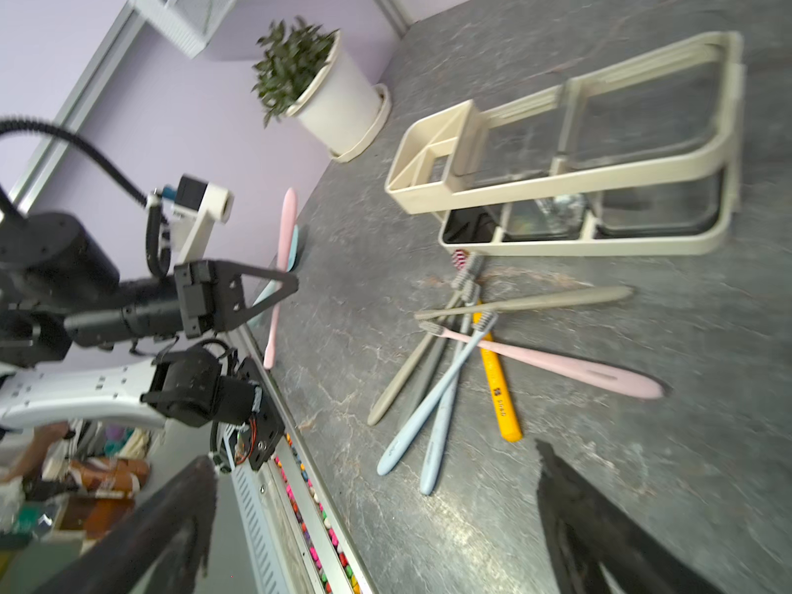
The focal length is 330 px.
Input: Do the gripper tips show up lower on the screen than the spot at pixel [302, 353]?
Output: Yes.
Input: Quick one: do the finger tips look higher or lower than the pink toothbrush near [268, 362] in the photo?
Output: Lower.
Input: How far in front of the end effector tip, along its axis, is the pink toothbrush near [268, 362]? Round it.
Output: 11in.
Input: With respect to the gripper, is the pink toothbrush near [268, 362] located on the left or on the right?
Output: Left.
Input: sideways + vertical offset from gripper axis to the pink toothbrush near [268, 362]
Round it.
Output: Left 5in / down 7in.
